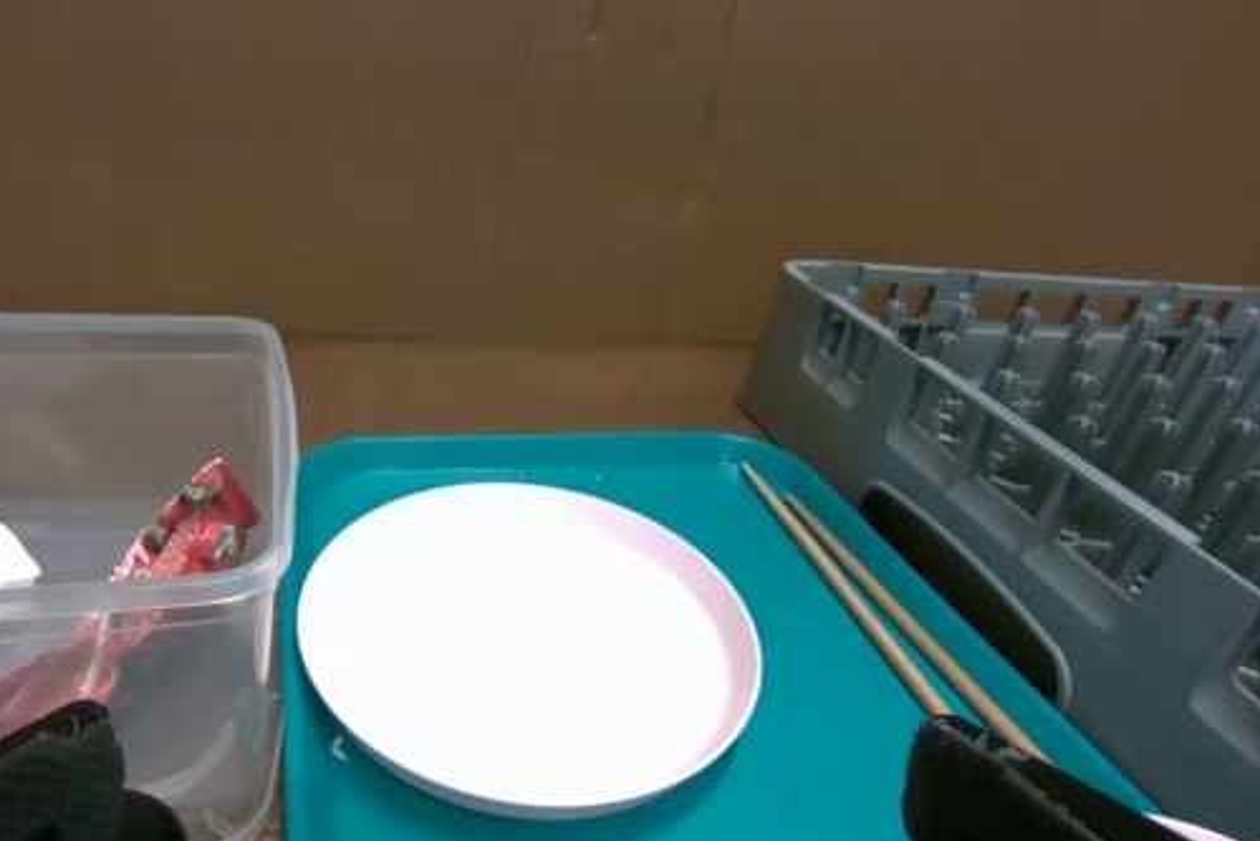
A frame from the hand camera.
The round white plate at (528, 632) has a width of 179 mm.
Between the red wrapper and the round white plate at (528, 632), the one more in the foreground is the red wrapper.
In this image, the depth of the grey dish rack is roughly 576 mm.
